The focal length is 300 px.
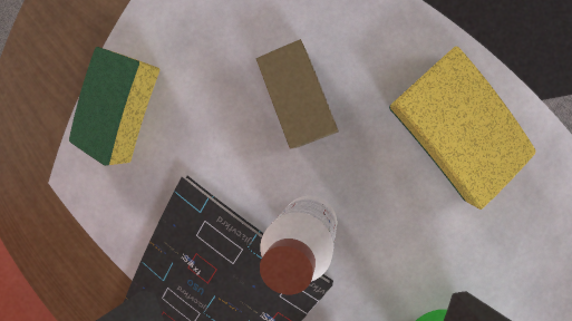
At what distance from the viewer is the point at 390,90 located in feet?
0.764

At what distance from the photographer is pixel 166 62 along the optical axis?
27.4cm

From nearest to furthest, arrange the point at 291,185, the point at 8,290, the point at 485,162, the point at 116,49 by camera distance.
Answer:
the point at 485,162, the point at 291,185, the point at 116,49, the point at 8,290

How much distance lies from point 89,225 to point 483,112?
42.3cm

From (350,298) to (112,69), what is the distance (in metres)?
0.307

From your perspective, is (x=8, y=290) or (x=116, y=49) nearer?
(x=116, y=49)

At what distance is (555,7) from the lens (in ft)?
1.082

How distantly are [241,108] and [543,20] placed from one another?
592 mm

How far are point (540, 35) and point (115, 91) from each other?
0.730m

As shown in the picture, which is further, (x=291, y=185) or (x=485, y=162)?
(x=291, y=185)

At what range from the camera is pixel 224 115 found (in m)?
0.264

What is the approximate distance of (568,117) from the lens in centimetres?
84.9

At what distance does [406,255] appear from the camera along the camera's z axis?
23.9cm

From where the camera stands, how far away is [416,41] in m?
0.225

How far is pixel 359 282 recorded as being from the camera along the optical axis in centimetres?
25.0

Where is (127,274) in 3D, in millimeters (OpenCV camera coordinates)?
(-188, 133, 305)

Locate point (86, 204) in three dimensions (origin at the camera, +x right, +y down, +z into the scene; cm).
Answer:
(-24.5, 5.3, 31.1)

